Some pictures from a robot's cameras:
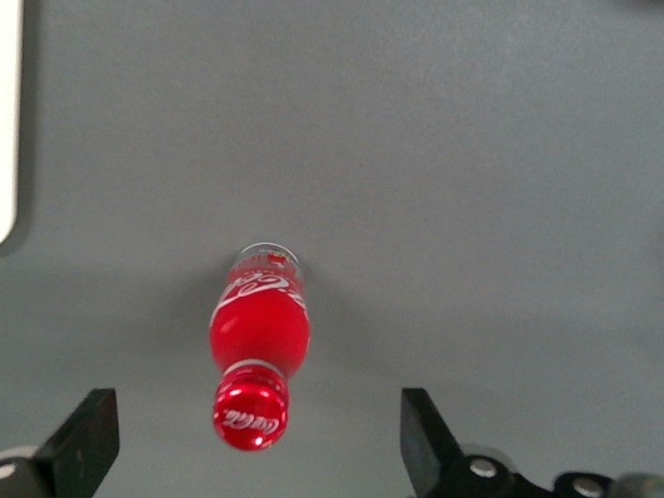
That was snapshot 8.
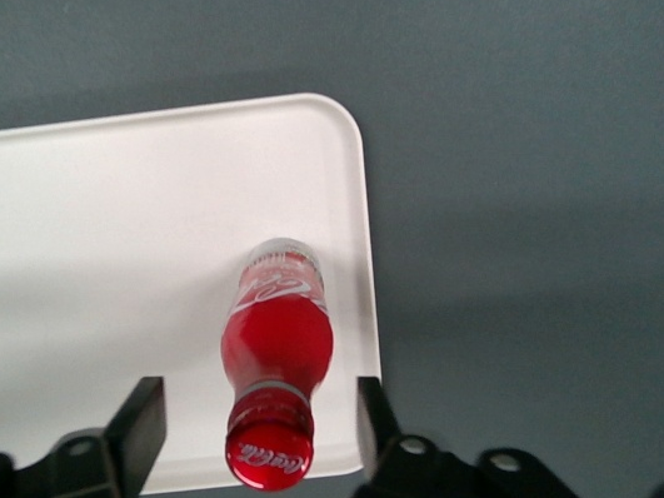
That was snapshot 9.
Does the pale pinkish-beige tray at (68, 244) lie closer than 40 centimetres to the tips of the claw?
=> Yes
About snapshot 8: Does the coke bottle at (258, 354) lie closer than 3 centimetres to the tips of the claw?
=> No
